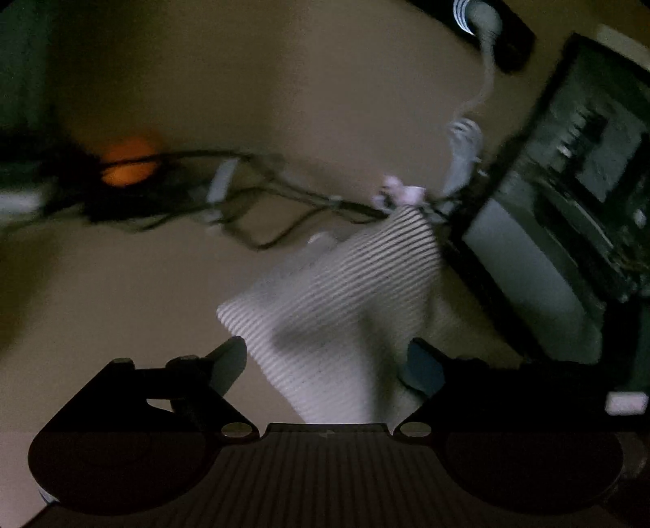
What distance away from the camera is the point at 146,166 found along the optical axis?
0.793ft

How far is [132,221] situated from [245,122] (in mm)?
155

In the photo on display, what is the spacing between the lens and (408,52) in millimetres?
274

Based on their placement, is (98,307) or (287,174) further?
(287,174)

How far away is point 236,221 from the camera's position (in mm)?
302

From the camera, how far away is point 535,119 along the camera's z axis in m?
0.296

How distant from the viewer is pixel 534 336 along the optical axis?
30.8 cm

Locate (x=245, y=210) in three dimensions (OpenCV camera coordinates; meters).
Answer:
(-0.086, -0.062, 0.318)

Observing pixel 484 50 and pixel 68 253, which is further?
pixel 484 50

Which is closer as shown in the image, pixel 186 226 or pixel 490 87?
pixel 186 226

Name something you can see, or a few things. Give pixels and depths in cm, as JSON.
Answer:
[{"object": "tan floor", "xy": [243, 81], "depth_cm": 25.6}]

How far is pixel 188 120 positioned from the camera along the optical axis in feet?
0.872

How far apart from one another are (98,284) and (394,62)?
0.365m

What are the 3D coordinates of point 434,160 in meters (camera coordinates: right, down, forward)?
(0.158, -0.157, 0.408)

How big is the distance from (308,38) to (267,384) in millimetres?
310

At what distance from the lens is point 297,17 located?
0.219 meters

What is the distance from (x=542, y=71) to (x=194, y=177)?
518mm

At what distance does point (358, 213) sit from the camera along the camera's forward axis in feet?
1.300
